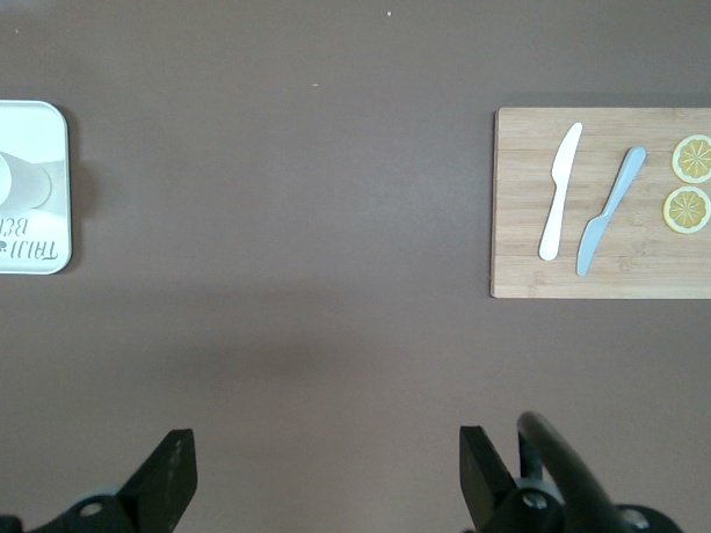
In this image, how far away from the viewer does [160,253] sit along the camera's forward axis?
0.584 meters

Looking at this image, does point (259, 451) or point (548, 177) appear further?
point (259, 451)

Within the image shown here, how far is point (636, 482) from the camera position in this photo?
1.973 ft

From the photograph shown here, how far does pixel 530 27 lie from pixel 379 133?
226mm

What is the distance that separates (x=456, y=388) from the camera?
0.592 m

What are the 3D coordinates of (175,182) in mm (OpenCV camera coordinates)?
(-231, -108, 576)

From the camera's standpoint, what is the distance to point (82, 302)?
0.590 meters

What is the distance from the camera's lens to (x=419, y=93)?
561mm

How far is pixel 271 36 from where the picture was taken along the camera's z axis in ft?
1.831

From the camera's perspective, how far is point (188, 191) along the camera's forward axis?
1.892 ft

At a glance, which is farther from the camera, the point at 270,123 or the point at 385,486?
the point at 385,486

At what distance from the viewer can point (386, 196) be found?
57.2cm

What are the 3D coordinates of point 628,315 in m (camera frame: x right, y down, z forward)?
(0.356, 0.064, 0.580)

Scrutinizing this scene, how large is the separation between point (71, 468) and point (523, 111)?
0.762 meters

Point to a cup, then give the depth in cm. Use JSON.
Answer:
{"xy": [12, 182], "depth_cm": 53.4}

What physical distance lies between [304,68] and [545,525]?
566 mm

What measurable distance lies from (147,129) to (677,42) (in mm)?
670
